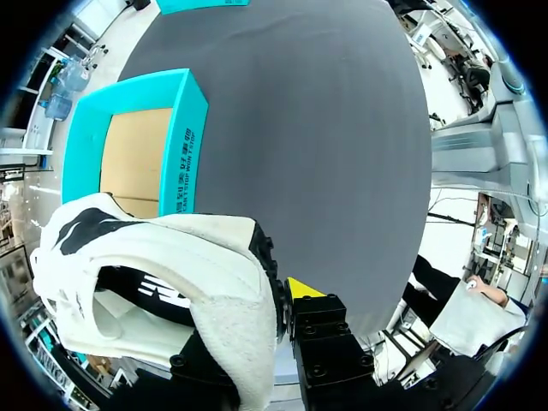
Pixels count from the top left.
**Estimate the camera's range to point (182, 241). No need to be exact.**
I'd estimate 77 mm.

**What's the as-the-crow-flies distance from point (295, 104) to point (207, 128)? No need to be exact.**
Around 191 mm.

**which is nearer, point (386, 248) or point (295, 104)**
That would be point (295, 104).

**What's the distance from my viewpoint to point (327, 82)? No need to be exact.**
It's 336 mm away.

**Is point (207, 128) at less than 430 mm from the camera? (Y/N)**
Y

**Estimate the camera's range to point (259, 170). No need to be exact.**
The depth is 349 mm.

